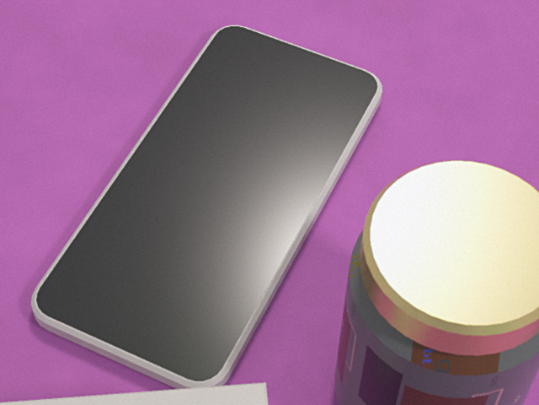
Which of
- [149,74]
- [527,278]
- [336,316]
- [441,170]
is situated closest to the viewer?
[527,278]

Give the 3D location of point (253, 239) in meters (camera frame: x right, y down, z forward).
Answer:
(-0.006, 0.013, 0.410)

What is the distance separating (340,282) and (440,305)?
0.379 ft

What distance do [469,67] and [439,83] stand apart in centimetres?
1.6

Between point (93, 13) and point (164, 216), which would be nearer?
point (164, 216)

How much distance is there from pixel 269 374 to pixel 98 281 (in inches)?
2.70

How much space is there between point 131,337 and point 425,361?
0.393 feet

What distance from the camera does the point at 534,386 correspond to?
38.6cm

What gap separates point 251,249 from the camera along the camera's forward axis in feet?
1.336

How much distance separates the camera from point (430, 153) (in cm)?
44.4

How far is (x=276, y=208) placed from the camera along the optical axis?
0.418 m

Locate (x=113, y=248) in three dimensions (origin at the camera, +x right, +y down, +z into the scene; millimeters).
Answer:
(-56, 17, 407)

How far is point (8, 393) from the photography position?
38.2 centimetres

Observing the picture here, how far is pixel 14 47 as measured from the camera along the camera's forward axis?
47.4cm

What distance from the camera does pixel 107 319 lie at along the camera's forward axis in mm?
390

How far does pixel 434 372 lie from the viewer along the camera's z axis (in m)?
0.307

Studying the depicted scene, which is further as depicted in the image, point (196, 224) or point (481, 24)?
point (481, 24)

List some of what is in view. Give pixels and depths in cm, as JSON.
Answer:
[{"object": "jar", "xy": [444, 291], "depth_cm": 29.8}]
